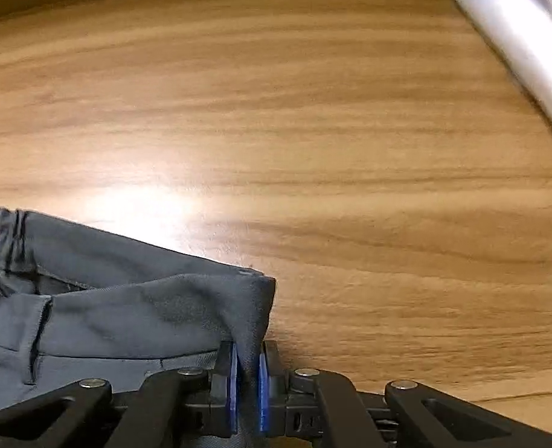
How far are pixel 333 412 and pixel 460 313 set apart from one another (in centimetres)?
14.8

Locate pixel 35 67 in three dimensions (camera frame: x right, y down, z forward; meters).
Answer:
(-0.182, -0.123, 0.294)

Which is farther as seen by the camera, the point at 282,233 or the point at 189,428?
the point at 282,233

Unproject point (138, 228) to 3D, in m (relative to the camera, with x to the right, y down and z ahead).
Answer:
(-0.070, 0.002, 0.223)

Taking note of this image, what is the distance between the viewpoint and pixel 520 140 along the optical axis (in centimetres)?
26.1

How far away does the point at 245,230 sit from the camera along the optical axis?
22.5 cm

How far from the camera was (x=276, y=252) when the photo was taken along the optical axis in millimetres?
220

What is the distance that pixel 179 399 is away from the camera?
85 mm

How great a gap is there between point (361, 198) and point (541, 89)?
15.8 centimetres

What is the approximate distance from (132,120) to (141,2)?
5.63 inches

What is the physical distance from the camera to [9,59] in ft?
0.992

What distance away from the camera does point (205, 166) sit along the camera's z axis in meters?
0.246

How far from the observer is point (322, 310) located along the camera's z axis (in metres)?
0.205

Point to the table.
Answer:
(320, 110)

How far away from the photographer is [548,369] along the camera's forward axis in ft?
0.610

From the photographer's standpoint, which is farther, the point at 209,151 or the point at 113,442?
the point at 209,151

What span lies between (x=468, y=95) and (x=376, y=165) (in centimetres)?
10.0
